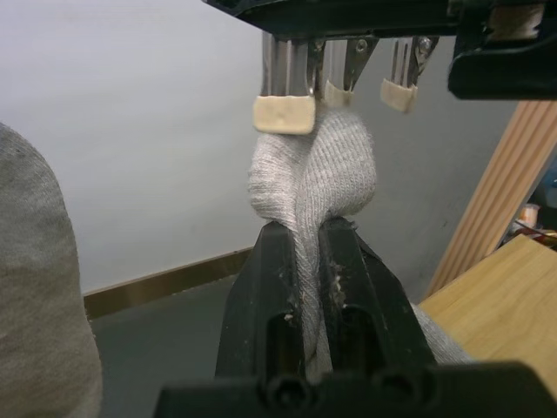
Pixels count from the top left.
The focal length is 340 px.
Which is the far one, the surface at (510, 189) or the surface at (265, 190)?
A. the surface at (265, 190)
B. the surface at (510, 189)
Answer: B
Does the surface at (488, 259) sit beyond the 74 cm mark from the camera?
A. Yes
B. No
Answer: B
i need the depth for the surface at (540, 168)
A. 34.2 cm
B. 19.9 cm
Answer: A
